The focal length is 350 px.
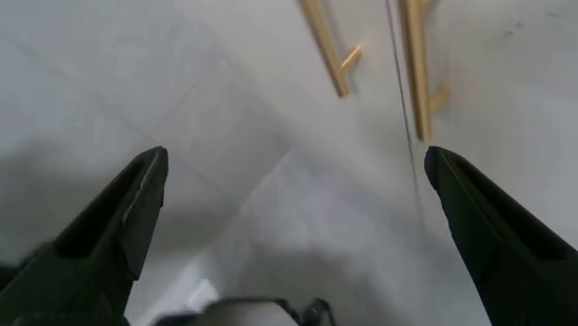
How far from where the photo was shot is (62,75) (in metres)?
0.48

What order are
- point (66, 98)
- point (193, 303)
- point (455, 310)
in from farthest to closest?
point (193, 303) → point (455, 310) → point (66, 98)

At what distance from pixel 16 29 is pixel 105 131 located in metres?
0.19

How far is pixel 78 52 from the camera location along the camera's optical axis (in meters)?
0.48

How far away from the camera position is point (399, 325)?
0.72m

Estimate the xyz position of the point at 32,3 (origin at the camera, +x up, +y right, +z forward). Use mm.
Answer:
(199, -321, 418)

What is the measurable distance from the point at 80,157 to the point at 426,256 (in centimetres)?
70.8

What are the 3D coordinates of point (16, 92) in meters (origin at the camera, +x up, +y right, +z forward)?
(0.097, -0.374, 0.458)

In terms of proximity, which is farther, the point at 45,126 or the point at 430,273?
the point at 430,273

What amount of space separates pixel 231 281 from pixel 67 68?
66.4 cm

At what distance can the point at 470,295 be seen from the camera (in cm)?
69.2

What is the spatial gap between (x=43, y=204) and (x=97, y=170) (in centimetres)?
10.5

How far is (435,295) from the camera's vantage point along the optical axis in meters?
0.72

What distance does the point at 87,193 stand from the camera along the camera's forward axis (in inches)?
24.49

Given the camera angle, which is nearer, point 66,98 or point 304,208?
point 66,98

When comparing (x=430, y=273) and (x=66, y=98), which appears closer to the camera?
(x=66, y=98)

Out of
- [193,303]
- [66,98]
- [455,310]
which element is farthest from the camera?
[193,303]

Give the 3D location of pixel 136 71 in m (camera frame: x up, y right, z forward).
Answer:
(0.148, -0.246, 0.547)

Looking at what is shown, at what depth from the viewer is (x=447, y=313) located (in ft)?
2.27

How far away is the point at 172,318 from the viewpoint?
86.2 cm

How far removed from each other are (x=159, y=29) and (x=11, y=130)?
0.26m

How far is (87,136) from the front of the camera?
1.819 ft

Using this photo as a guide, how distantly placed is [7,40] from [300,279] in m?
0.73
